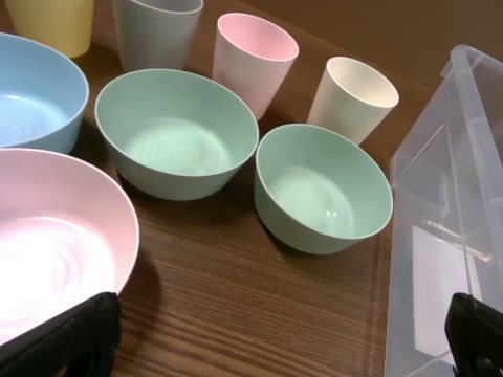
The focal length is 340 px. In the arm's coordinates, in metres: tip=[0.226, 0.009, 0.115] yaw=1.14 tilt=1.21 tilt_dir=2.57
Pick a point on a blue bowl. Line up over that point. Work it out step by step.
Blue bowl: at (18, 84)
Going straight down, the gripper lands: below the picture
Error right in the picture ≈ -0.182 m
Error up in the picture ≈ 0.202 m
Picture right, in the arm's axes = (cos(yaw), sin(yaw)) = (cos(1.14), sin(1.14)) = (0.418, 0.909)
Picture up, in the arm's axes = (-sin(yaw), cos(yaw)) = (-0.909, 0.418)
Move = error right · picture right + error up · picture up = -0.182 · (0.418, 0.909) + 0.202 · (-0.909, 0.418) = (-0.260, -0.081) m
New position = tip + move = (0.226, 0.009) + (-0.260, -0.081) = (-0.034, -0.072) m
Distance to move = √((-0.260)² + (-0.081)²) = 0.272 m
Lined up to begin with (within 0.02 m)? 0.272 ≥ 0.02, so no
